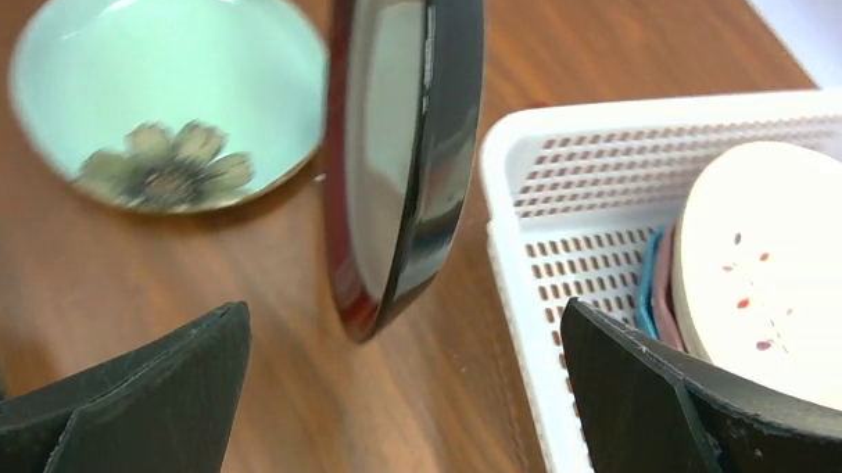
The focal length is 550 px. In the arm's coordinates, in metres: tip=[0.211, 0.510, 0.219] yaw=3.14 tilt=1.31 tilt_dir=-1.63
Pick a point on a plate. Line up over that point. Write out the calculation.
Plate: at (168, 79)
Spot straight below the gripper: (335, 411)
Error right in the picture ~ -0.127 m
Error up in the picture ~ 0.210 m
Picture right, in the arm's axes = (cos(yaw), sin(yaw)) = (cos(3.14), sin(3.14)) = (-1.000, 0.002)
Picture up, in the arm's axes = (-sin(yaw), cos(yaw)) = (-0.002, -1.000)
Move = error right * picture right + error up * picture up = -0.127 * (-1.000, 0.002) + 0.210 * (-0.002, -1.000) = (0.127, -0.210) m
Goal = tip + move = (0.211, 0.510) + (0.127, -0.210) = (0.338, 0.300) m
Length of the move = sqrt(0.127**2 + (-0.210)**2) = 0.245 m
Lined up already (within 0.02 m)? 0.245 >= 0.02, so no
